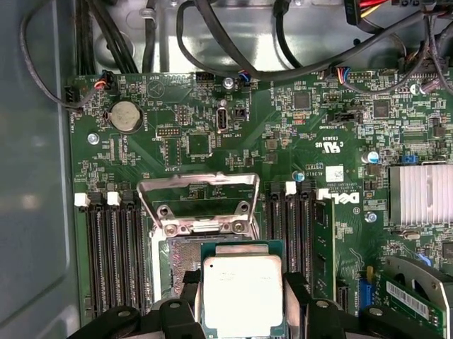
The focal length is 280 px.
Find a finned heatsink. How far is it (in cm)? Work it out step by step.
Pixel: (420, 188)
Opposite edges: (421, 165), (422, 224)
Span in pixels = √((422 − 421)² + (224 − 165)²) = 59 px
Actual span ≈ 4.1 cm
Distance from the camera = focal length × actual span ÷ span in pixels = 280 × 4.1 ÷ 59 = 19.5 cm
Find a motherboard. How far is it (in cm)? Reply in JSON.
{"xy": [334, 159], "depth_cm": 20.1}
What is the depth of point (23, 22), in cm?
15.0
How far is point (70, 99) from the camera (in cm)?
18.4
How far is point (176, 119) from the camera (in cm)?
19.5
